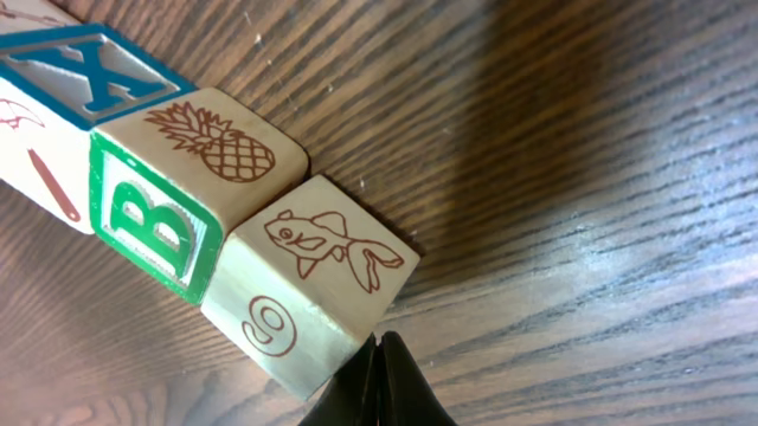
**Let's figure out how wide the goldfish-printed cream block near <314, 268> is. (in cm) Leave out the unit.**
3.2

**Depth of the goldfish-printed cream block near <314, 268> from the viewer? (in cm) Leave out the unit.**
7.5

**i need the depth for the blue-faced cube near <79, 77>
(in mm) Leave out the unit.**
79

